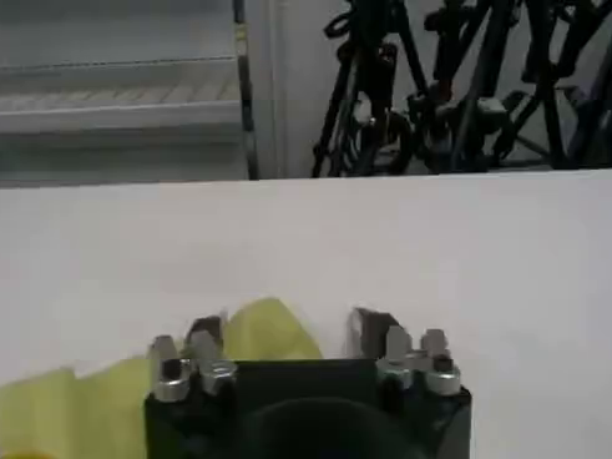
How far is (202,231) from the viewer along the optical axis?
12.03 inches

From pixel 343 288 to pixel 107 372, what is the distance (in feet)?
0.45

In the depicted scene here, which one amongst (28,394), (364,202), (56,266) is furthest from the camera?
(364,202)

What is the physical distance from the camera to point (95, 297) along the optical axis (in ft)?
0.81

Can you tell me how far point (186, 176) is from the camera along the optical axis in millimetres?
1213

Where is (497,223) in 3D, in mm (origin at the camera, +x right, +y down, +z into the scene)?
(138, -4, 306)

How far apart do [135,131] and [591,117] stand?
3.710 feet

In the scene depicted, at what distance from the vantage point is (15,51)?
1045 millimetres

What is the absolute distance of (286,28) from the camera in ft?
3.75

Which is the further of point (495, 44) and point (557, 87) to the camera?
point (557, 87)

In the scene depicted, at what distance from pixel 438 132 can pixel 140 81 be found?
0.69m

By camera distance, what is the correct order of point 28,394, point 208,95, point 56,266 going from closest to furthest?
1. point 28,394
2. point 56,266
3. point 208,95

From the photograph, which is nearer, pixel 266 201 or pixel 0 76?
pixel 266 201

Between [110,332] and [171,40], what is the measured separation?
3.287 ft

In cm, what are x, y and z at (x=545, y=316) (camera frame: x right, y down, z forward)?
(13.0, 4.7, 23.0)

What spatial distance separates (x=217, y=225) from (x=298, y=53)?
995 millimetres

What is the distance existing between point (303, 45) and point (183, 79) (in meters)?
0.40

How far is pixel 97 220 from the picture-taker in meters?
0.32

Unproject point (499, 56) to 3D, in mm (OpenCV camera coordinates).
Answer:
(412, -368, 906)

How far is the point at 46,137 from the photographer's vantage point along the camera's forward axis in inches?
44.92

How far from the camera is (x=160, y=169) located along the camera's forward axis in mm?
1194

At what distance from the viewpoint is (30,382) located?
0.20 metres
